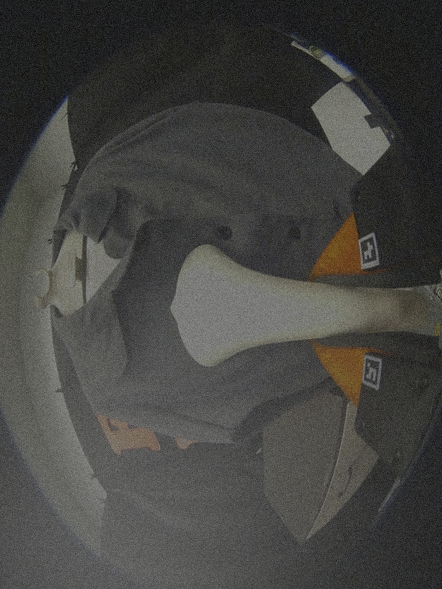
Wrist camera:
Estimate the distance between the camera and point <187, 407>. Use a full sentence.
Point <187, 407> sits 6.8 in from the camera.
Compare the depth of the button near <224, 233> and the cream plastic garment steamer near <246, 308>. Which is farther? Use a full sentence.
Between the button near <224, 233> and the cream plastic garment steamer near <246, 308>, the one lying at greater depth is the button.
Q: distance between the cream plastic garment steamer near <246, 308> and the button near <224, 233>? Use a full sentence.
The cream plastic garment steamer near <246, 308> and the button near <224, 233> are 4.1 in apart.
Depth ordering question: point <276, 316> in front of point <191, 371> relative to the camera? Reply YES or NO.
YES.
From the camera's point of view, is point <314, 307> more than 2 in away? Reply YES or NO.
YES.
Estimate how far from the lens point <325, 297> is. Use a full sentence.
The camera is separated from point <325, 297> by 4.3 in.
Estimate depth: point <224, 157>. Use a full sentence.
In this image, the depth of point <224, 157> is roughly 8.0 in.
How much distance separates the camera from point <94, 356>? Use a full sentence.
Point <94, 356> has a depth from the camera of 6.7 in.
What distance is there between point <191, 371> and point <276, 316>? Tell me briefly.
Straight-line distance, point <191, 371> to point <276, 316>: 4.6 in.
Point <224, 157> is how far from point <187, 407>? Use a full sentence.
Point <224, 157> lies at a distance from point <187, 407> of about 11.4 in.
